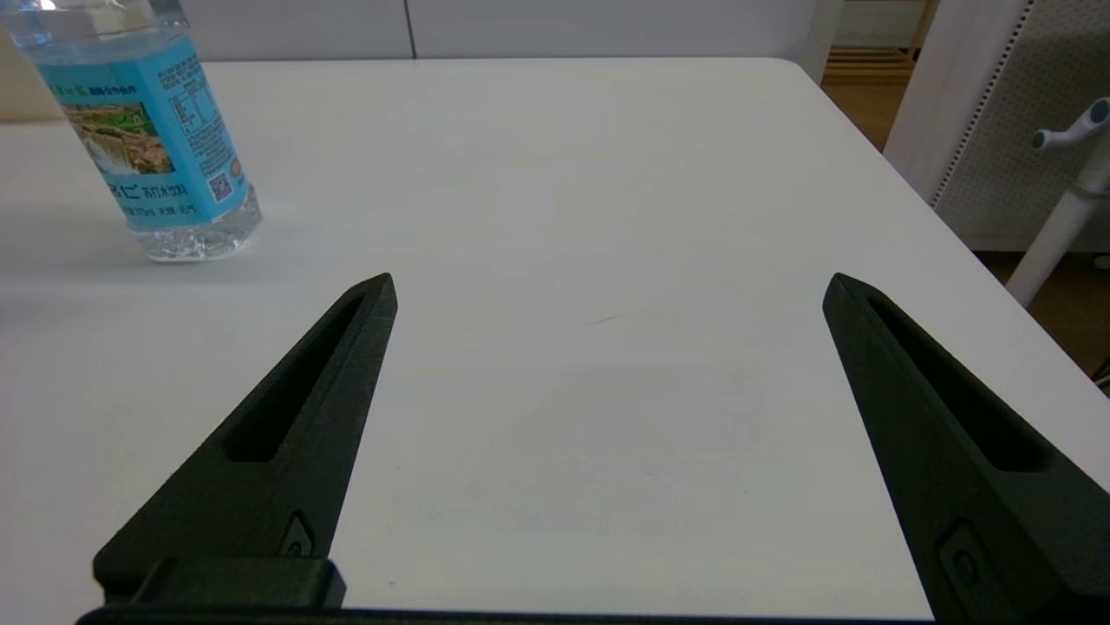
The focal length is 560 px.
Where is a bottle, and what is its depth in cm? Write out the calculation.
Location: (155, 148)
Opposite edges: (85, 149), (204, 74)
Span in the image = √((204 − 85)² + (149 − 74)²) = 141 px
Actual span ≈ 7.4 cm
Distance from the camera = focal length × actual span ÷ span in the image = 560 × 7.4 ÷ 141 = 29.4 cm
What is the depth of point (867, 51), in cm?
240.4
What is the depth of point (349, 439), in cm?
10.5
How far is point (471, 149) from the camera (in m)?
0.45
